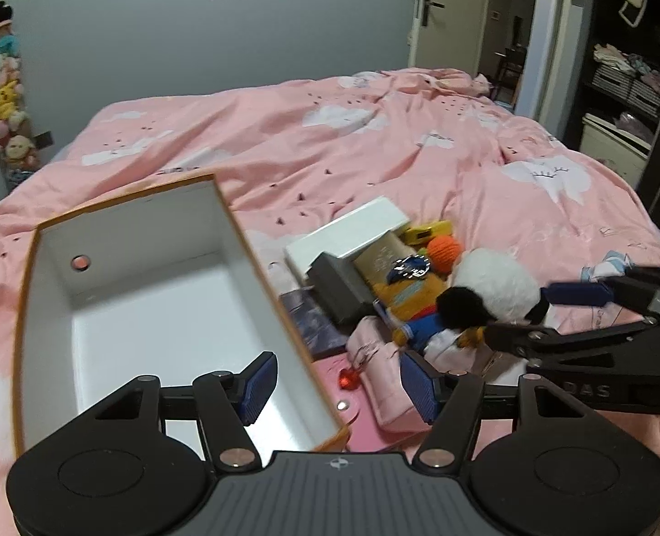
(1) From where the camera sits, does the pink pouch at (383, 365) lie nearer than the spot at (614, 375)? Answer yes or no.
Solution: no
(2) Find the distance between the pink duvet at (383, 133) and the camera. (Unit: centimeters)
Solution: It's about 74.1 centimeters away.
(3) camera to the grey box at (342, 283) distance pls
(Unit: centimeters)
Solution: It's roughly 33.6 centimeters from the lens.
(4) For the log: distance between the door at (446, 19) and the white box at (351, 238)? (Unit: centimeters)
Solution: Around 217.7 centimeters.
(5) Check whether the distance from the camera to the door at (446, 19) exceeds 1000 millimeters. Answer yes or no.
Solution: yes
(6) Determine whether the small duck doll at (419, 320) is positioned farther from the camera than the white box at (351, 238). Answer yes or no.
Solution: no
